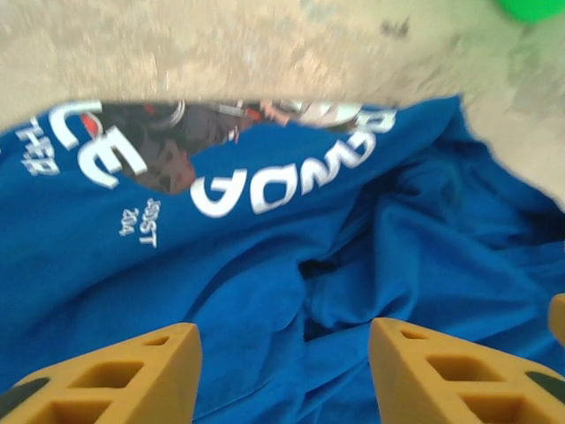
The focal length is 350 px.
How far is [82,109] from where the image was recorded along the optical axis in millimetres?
196

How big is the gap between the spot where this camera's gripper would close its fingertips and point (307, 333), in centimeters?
9.9

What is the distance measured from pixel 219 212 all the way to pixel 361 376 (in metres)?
0.121

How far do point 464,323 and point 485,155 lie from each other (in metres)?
0.145

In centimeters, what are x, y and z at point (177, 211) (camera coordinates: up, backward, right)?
(-0.1, -16.6, -4.9)

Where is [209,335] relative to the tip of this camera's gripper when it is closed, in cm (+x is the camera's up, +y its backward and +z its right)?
(-2.7, -7.4, -3.5)

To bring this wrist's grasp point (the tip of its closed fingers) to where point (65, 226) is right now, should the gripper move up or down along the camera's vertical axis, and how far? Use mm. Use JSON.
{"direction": "up", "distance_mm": 26}

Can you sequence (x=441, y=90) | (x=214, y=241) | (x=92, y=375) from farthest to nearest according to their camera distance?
(x=441, y=90), (x=214, y=241), (x=92, y=375)

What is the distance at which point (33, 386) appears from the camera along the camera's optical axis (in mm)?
62

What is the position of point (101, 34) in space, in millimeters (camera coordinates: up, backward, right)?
(117, -227, -119)

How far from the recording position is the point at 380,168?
0.221 m

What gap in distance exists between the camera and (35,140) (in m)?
0.186

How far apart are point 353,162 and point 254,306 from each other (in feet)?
0.333

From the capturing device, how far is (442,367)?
0.235ft

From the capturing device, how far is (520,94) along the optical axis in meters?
0.326

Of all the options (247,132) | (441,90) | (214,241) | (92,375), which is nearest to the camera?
(92,375)

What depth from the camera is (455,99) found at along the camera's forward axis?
0.244 metres

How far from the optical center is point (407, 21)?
305 mm

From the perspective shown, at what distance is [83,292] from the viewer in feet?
0.504

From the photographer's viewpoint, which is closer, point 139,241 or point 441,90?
point 139,241

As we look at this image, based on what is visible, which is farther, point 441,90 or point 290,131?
point 441,90

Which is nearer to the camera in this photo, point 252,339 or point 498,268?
point 252,339

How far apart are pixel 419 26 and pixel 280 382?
12.39 inches

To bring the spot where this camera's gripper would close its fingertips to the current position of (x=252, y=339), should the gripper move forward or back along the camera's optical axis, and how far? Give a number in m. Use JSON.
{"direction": "forward", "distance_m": 0.078}

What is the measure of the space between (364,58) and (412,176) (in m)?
0.121

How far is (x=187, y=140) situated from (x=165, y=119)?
19 millimetres

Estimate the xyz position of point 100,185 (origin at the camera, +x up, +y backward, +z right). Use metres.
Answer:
(0.012, -0.178, -0.093)
